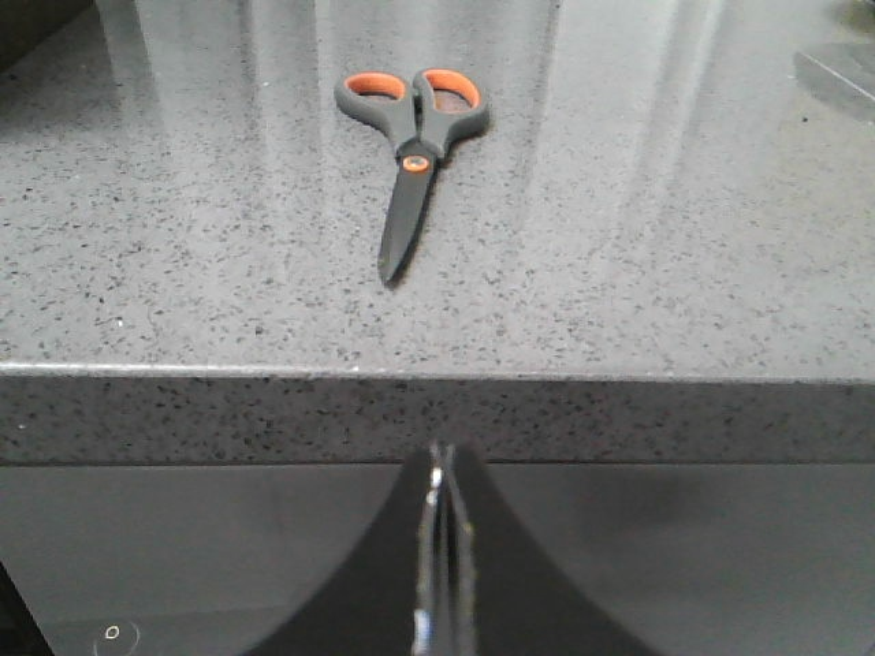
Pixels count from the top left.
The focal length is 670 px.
How far must the jaws travel forward to reach the level of the scissors @ <414, 116>, in cm? Leave out the unit. Answer: 24.1
Could you tell me the side and height adjustment to line the gripper up with the scissors @ <414, 116>, in cm? Leave out the unit. Positive means right and down. Answer: [-1.1, -4.6]
